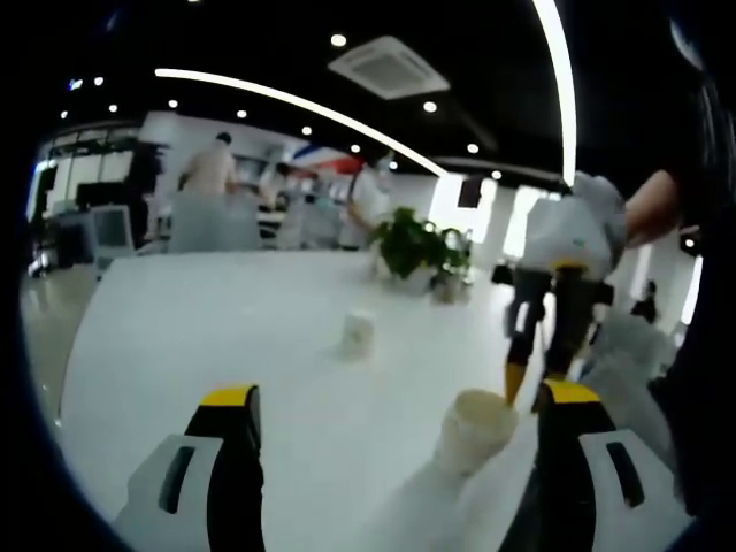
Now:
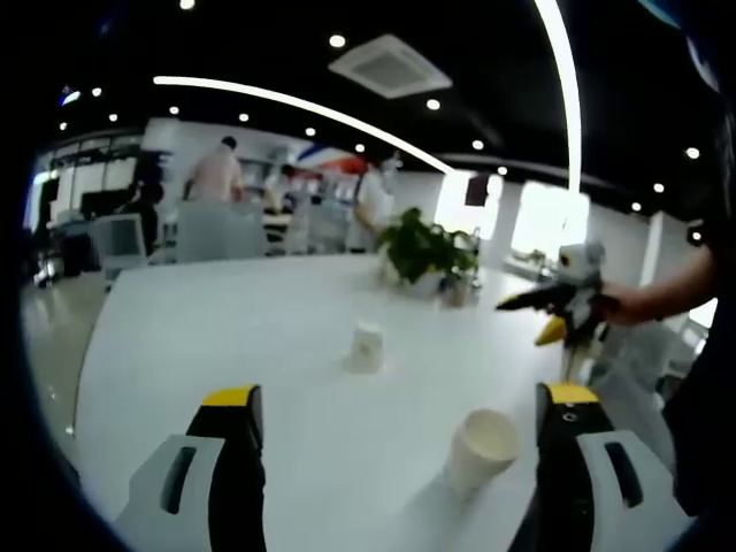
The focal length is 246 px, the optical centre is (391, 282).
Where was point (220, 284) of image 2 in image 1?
[214, 275]
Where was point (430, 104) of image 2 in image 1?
[427, 106]
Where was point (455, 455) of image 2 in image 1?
[447, 436]
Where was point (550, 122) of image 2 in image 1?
[545, 127]
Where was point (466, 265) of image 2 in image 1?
[457, 262]
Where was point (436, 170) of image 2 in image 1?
[430, 173]
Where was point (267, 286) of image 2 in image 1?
[260, 278]
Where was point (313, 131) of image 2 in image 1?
[309, 130]
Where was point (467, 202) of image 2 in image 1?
[460, 205]
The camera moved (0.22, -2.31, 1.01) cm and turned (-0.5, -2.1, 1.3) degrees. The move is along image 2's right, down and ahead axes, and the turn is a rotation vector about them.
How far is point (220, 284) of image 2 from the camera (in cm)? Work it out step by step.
Match in image 1: (214, 275)
Lens distortion: too large to triangulate
Estimated depth ≈ 63.9 cm
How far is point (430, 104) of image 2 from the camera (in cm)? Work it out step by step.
Match in image 1: (427, 106)
Lens distortion: too large to triangulate
Estimated depth ≈ 242.6 cm
